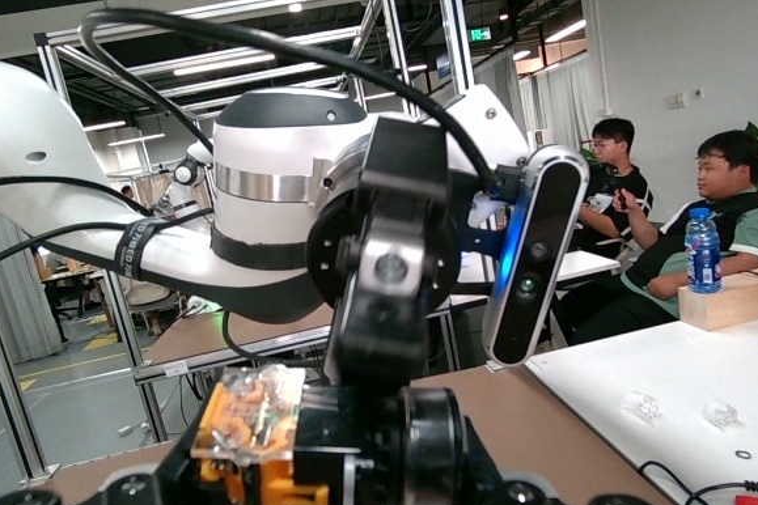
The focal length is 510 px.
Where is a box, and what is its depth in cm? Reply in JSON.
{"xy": [745, 298], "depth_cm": 127.8}
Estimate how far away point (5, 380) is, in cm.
112.1
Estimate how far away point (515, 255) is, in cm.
23.5
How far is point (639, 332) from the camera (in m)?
1.352
